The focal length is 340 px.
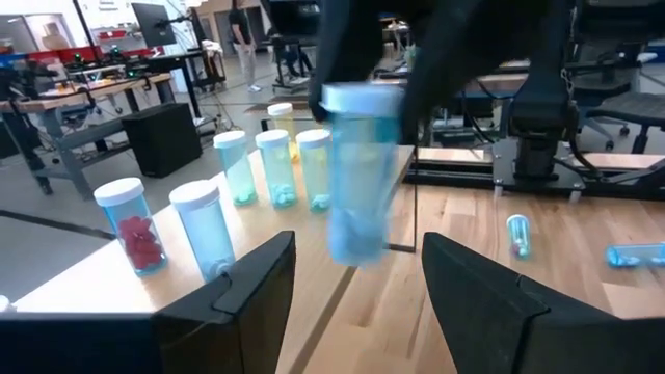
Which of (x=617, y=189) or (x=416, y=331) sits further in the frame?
(x=617, y=189)

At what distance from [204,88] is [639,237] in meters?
5.162

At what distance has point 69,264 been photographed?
1960 mm

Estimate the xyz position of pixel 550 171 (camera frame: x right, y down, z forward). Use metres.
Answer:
(0.339, -0.028, 0.525)

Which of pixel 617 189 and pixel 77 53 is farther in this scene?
pixel 77 53

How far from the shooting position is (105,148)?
325.6 centimetres

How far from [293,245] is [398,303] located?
0.983ft

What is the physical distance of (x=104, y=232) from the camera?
2274 millimetres

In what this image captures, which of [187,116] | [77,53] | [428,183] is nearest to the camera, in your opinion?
[428,183]

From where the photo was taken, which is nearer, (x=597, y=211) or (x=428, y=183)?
(x=597, y=211)

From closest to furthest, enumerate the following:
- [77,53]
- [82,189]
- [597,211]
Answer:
[597,211] → [82,189] → [77,53]

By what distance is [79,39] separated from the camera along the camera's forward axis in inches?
144.90

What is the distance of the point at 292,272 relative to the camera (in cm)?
9.9

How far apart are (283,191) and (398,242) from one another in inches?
9.19

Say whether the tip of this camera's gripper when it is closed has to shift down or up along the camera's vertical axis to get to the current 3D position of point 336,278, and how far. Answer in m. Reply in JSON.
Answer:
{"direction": "down", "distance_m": 0.034}

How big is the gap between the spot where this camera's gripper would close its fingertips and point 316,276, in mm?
100

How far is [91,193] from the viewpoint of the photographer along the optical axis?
2854 millimetres

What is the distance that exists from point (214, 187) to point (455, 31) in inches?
5.55

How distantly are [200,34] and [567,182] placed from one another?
455.8 centimetres

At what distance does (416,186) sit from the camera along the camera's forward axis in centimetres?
59.7

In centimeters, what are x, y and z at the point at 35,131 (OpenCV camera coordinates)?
(-274.5, -53.5, 305.8)

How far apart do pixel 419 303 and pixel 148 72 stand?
3.979 meters

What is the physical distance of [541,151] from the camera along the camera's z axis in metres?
0.515

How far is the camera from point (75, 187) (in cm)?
306.6

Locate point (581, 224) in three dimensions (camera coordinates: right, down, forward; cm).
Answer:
(33.2, 4.7, 44.9)

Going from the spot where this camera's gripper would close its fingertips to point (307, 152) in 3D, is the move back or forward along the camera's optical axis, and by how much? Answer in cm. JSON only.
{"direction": "forward", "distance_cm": 14.5}

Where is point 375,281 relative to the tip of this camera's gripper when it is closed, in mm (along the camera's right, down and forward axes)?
(38, 89, 290)
